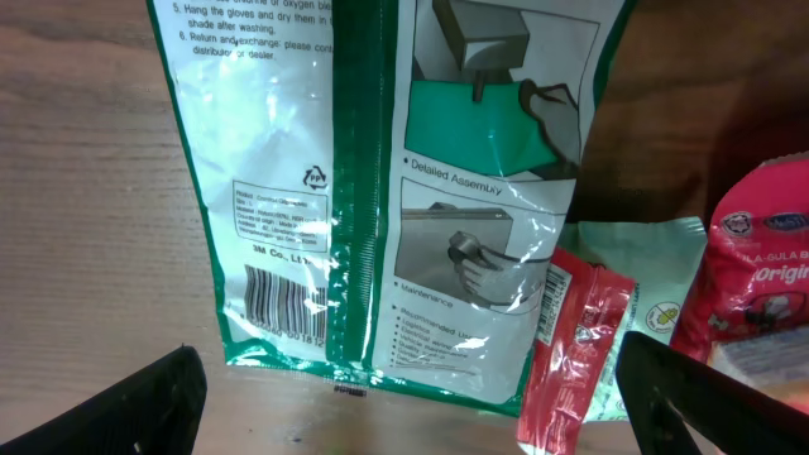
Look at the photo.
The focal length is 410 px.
On which side of the barcode at (560, 278), right or left as the camera sees it, should a brace go so it doesn't tip when the gripper pushes it sideways?
Answer: Right.
To approach the barcode at (560, 278) from its side facing toward the gripper, should you come in from the left or right, in the camera's view?
Answer: Left.
To bring the packet at (650, 252) within the gripper's grasp, should the gripper travel toward the camera image's right side?
Answer: Yes.
